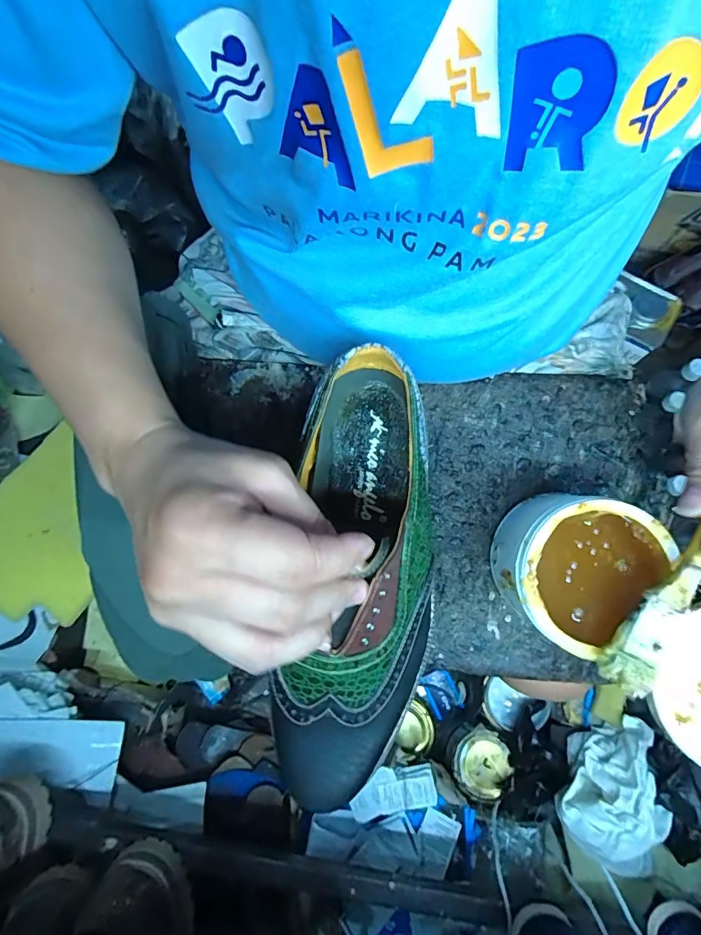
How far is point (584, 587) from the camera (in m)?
0.290
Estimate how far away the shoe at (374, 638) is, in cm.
26.8
